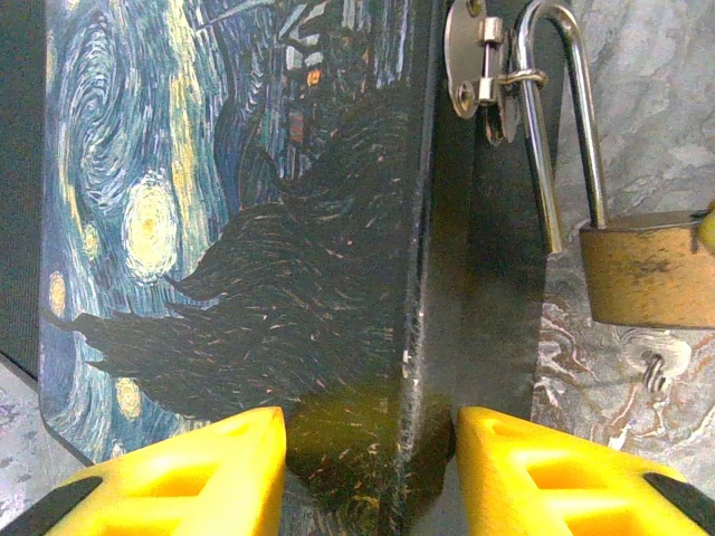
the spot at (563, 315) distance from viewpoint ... 138 mm
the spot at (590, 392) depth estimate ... 133 mm
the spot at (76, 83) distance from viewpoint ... 157 mm
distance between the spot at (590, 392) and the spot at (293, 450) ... 94 mm
